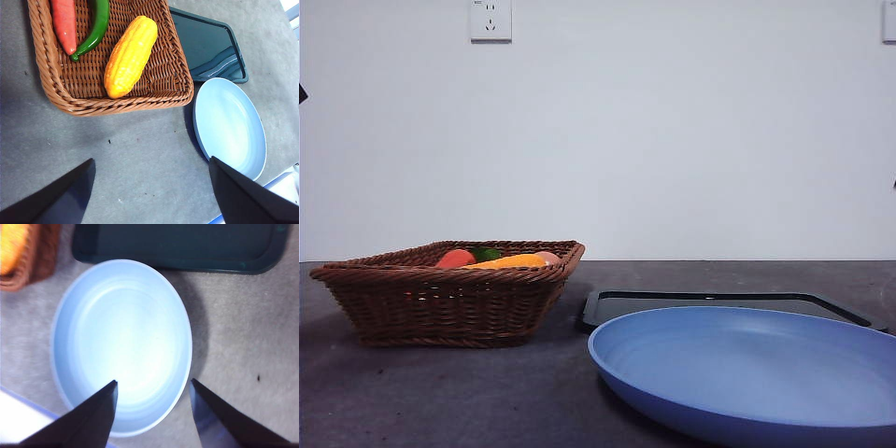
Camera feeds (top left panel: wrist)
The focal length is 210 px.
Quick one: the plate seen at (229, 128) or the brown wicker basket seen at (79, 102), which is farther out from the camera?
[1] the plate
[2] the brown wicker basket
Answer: 1
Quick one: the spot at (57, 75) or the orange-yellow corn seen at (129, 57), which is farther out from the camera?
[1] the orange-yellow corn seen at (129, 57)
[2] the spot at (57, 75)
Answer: 1
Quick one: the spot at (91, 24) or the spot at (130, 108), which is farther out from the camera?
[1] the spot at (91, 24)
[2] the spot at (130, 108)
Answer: 1
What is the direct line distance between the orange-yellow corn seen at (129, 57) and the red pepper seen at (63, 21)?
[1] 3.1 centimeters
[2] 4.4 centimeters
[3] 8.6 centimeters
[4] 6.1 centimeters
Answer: 3
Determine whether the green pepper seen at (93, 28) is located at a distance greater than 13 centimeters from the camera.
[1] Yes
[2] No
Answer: 1
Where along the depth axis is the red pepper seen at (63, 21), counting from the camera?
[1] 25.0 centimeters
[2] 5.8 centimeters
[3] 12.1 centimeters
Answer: 1
